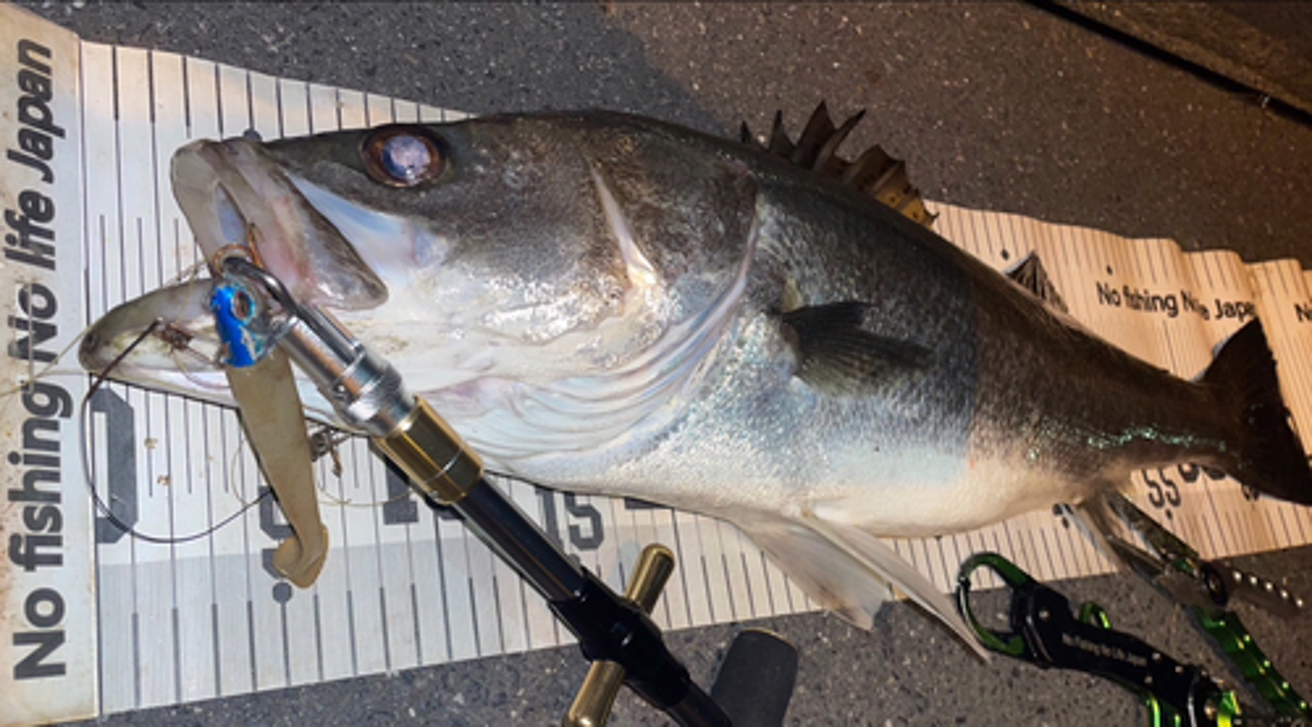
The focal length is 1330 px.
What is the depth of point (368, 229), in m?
0.395
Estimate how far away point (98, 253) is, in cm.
44.8
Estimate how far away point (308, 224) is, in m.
0.379
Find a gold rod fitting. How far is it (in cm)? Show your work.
Position in the image: (431, 455)
Edge pixels: (400, 423), (471, 489)
Span in pixels = sqrt((471 - 400)**2 + (489 - 423)**2) = 97 px
Real span ~ 2.8 cm
Depth = focal length * real span / span in pixels = 1330 * 2.8 / 97 = 38.4 cm
